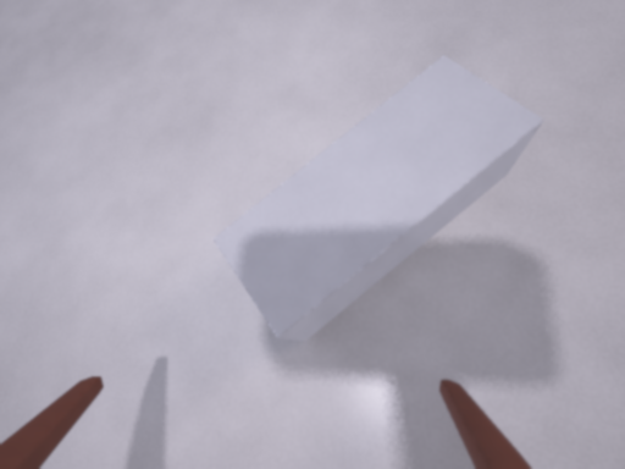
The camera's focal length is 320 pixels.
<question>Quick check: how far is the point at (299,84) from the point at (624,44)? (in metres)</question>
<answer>0.109 meters</answer>
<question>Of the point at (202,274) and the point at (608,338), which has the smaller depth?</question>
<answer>The point at (608,338)</answer>
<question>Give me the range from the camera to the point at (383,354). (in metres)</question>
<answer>0.089 meters</answer>
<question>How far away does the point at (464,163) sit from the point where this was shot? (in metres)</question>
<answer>0.074 meters</answer>
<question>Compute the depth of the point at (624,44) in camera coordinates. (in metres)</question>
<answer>0.103 meters</answer>
